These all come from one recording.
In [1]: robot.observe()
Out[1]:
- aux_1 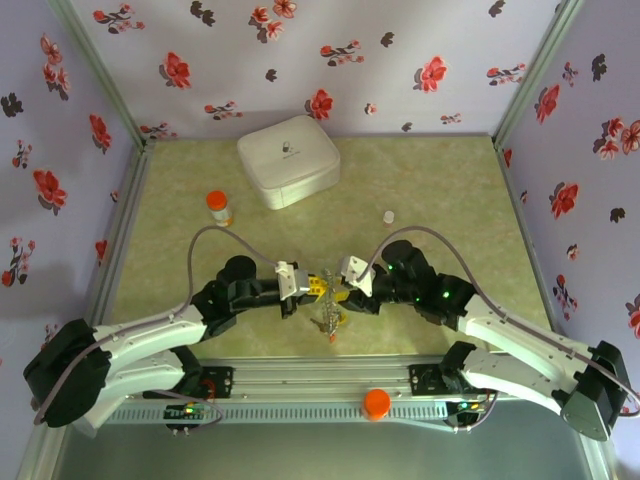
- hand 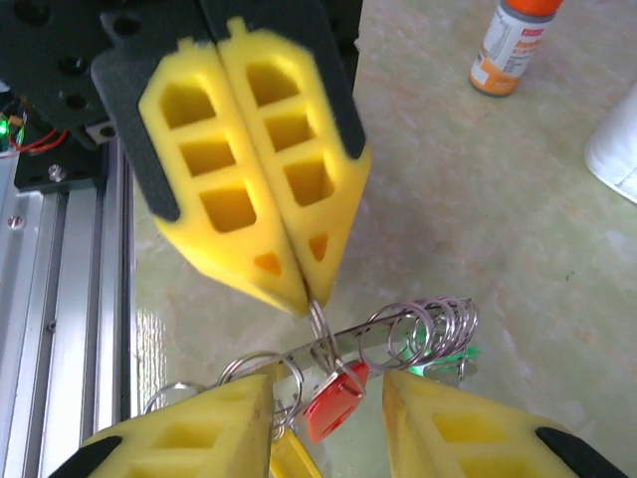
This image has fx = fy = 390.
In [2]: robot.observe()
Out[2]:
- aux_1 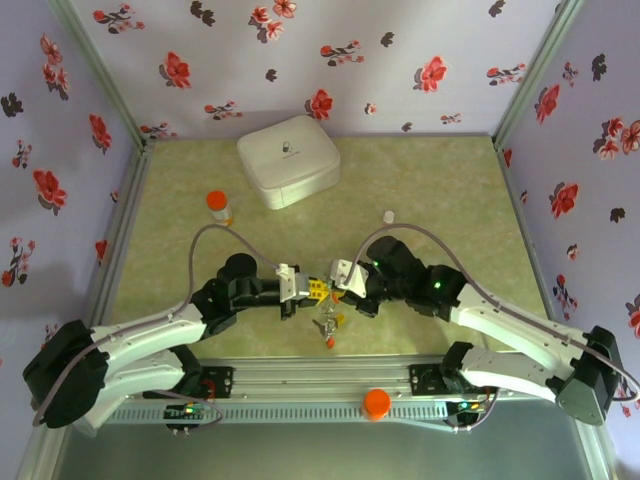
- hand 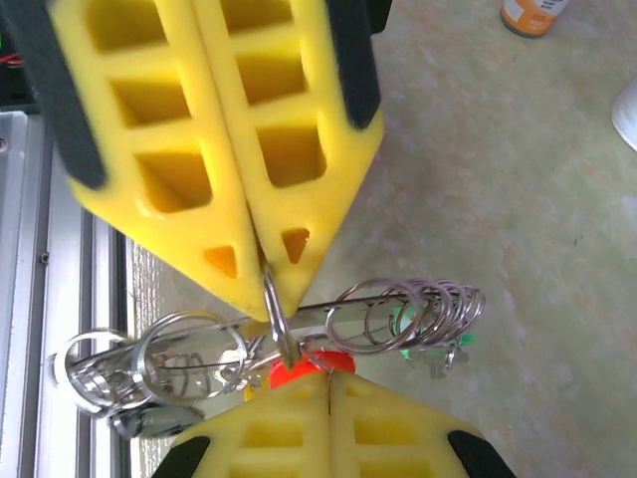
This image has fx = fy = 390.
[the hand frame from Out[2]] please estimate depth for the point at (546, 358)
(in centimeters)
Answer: 26.6 cm
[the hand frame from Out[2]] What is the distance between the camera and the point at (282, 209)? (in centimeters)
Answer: 6.3 cm
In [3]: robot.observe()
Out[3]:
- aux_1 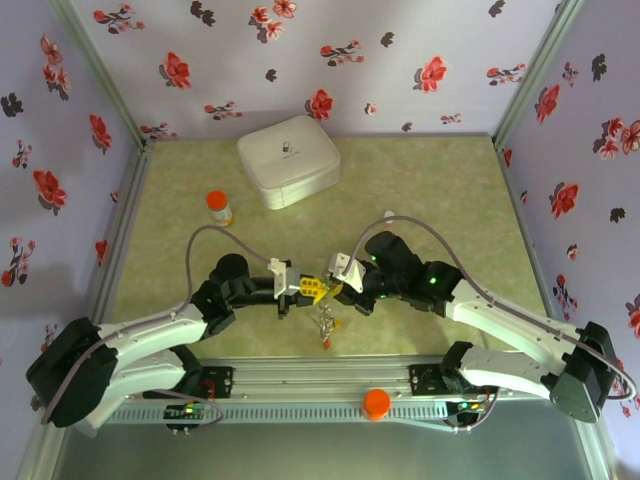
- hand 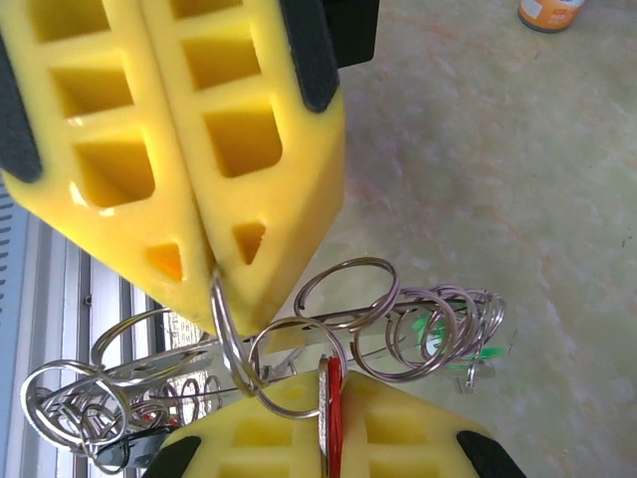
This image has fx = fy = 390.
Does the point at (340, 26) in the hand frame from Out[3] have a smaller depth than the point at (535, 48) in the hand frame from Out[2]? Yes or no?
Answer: yes
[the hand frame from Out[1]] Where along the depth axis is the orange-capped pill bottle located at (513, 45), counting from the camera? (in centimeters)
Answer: 37.4 cm
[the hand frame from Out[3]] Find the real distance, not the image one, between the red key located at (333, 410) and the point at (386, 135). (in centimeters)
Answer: 28.7 cm
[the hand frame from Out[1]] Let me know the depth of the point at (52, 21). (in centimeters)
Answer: 8.4 cm
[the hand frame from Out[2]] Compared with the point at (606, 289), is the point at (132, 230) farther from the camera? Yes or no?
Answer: no
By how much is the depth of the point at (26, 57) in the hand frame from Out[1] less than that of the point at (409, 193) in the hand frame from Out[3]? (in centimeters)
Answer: 21.3 cm
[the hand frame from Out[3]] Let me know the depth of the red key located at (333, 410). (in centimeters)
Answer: 6.9 cm
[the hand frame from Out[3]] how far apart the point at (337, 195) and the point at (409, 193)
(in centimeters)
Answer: 24.3 cm
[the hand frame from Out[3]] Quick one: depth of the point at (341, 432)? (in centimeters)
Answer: 6.4 cm
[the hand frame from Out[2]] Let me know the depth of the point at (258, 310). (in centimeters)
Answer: 6.8 cm
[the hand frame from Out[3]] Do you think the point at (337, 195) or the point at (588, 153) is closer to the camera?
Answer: the point at (337, 195)
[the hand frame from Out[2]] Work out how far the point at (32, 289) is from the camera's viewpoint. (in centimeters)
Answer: 25.1 cm
